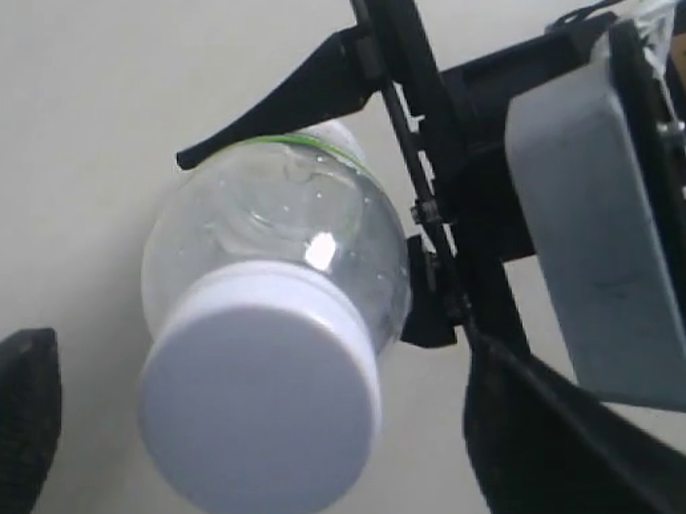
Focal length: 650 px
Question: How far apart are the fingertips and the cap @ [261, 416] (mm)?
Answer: around 11 millimetres

